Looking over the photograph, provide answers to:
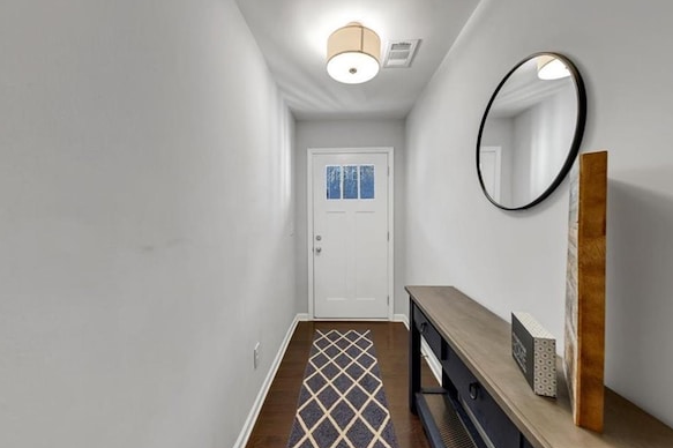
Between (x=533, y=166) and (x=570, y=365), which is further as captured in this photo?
(x=533, y=166)

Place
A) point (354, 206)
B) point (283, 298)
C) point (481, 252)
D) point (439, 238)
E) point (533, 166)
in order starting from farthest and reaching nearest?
point (354, 206), point (283, 298), point (439, 238), point (481, 252), point (533, 166)

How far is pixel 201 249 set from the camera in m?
1.23

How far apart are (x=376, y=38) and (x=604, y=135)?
1.36 m

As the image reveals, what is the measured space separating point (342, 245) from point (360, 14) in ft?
7.82

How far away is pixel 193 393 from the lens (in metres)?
1.15

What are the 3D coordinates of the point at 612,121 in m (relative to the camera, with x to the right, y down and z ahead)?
(0.80, -0.30, 0.85)

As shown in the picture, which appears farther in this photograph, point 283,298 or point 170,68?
point 283,298

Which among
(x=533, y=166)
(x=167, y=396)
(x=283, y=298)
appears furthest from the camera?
(x=283, y=298)

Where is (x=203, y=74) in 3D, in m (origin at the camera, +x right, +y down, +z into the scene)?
(-0.55, -0.63, 1.23)

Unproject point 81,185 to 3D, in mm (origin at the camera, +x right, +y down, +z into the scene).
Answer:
(-561, -86, 657)

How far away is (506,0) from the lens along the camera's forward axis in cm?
135

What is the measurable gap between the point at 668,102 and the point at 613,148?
161 mm

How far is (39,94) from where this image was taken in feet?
1.87

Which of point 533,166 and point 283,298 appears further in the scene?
point 283,298

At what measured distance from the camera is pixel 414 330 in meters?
1.92

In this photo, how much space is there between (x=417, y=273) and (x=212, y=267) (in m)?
2.13

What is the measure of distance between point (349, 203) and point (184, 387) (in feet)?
8.71

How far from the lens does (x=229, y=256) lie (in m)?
1.52

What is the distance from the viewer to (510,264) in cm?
137

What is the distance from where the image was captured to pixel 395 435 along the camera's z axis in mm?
1778

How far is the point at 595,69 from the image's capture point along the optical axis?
907mm

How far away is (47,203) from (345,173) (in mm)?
3041
